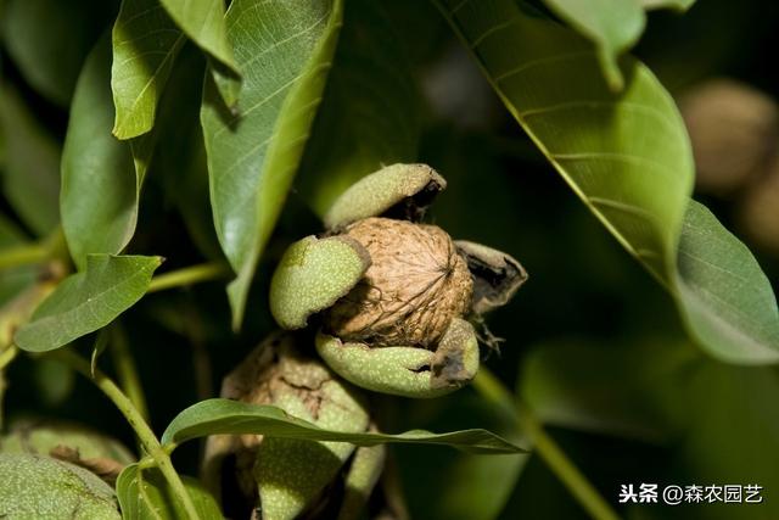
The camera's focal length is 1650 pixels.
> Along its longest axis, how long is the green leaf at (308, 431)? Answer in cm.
8.6 centimeters
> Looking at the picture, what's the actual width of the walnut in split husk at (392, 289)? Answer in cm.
5.4 centimeters
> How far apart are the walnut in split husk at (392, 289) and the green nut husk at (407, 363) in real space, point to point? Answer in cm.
2.1 centimeters
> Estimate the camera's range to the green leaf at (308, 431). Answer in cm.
39.9 centimeters
